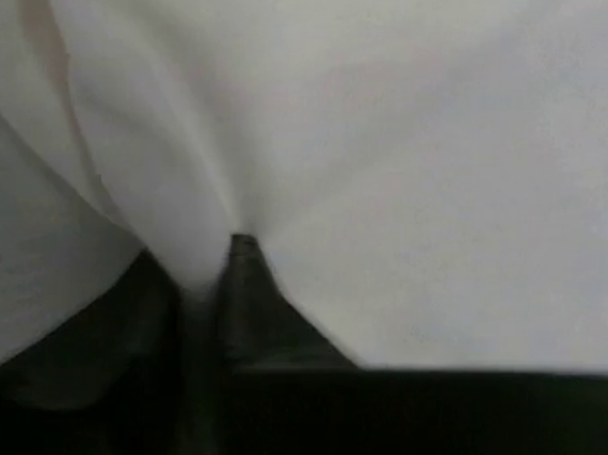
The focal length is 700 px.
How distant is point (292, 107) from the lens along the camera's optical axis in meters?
0.141

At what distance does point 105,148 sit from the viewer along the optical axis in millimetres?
126

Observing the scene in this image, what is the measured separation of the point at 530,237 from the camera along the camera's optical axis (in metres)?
0.189

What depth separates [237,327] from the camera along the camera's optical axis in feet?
0.308

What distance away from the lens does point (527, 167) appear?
0.596ft

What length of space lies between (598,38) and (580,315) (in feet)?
0.258

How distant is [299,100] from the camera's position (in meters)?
0.142

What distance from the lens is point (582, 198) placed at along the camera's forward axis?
19.5 cm

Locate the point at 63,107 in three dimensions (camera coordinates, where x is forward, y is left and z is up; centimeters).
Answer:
(12.2, 4.4, 2.2)

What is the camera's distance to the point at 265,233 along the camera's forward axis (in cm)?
15.0

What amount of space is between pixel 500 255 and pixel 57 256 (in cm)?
11.1

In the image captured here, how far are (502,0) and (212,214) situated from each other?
8.4cm

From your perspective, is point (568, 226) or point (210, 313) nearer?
point (210, 313)

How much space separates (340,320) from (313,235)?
0.024 m

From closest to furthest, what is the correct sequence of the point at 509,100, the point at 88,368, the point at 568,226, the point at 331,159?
the point at 88,368 < the point at 331,159 < the point at 509,100 < the point at 568,226

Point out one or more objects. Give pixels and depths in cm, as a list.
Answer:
- fabric [440,61]: 15.8 cm

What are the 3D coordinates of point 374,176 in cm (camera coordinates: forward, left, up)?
(16.0, -1.6, 1.2)

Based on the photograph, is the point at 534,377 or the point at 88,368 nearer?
the point at 534,377
